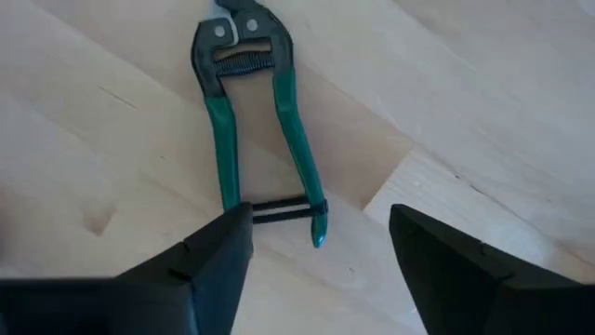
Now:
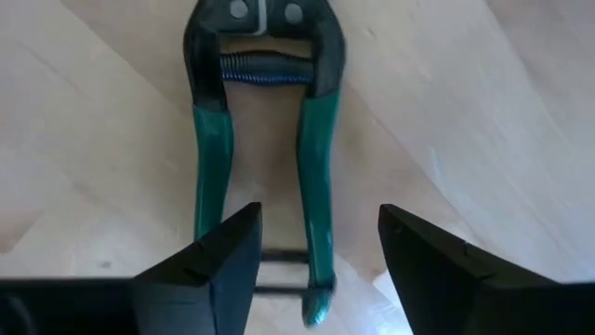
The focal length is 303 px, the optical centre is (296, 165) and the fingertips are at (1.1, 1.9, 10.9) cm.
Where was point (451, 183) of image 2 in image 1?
[399, 117]
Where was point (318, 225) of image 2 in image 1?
[306, 166]
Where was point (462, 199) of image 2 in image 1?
[413, 128]
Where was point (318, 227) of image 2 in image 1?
[304, 167]
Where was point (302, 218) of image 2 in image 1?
[294, 165]
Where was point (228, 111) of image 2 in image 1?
[227, 98]
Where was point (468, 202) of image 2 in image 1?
[418, 130]
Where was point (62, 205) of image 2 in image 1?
[134, 192]
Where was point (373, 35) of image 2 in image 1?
[308, 27]
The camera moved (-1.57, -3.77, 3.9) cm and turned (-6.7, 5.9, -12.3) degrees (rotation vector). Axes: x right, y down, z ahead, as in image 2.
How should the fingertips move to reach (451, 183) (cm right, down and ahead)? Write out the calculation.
In image 1: (399, 117)
Lens distortion: small
With the camera's turn undone = (399, 117) rotated by (6.7, -5.9, 12.3) degrees = (379, 102)
Disparity in y = 102 - 183 = -81 px
Pixels from centre = 102 - 165 = -63 px
Depth = (focal length * move down - pixels from centre * move ahead) / disparity = (303 * (-3.77) - (-63) * 3.9) / (-81) = (-1142.31 - (-245.7)) / (-81) = -896.61 / (-81) = 11.1 cm
Right of the camera = (x - centre x) * depth / focal length = (451 - 296) * 11.1 / 303 = 5.7 cm
Down from the camera = (y - centre y) * depth / focal length = (183 - 165) * 11.1 / 303 = 0.7 cm
From the fingertips = (right, down, depth) - fingertips = (5.7, 0.7, 11.1) - (1.1, 1.9, 10.9) = (4.6, -1.2, 0.2) cm
Would closing now pinch that exact spot? maybe
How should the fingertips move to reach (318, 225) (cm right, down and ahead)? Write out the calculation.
In image 1: (306, 166)
Lens distortion: small
With the camera's turn undone = (306, 166) rotated by (6.7, -5.9, 12.3) degrees = (278, 129)
Disparity in y = 129 - 225 = -96 px
Pixels from centre = 129 - 165 = -36 px
Depth = (focal length * move down - pixels from centre * move ahead) / disparity = (303 * (-3.77) - (-36) * 3.9) / (-96) = (-1142.31 - (-140.4)) / (-96) = -1001.91 / (-96) = 10.4 cm
Right of the camera = (x - centre x) * depth / focal length = (318 - 296) * 10.4 / 303 = 0.8 cm
Down from the camera = (y - centre y) * depth / focal length = (225 - 165) * 10.4 / 303 = 2.1 cm
From the fingertips = (right, down, depth) - fingertips = (0.8, 2.1, 10.4) - (1.1, 1.9, 10.9) = (-0.3, 0.2, -0.5) cm
Would closing now pinch that exact spot? yes
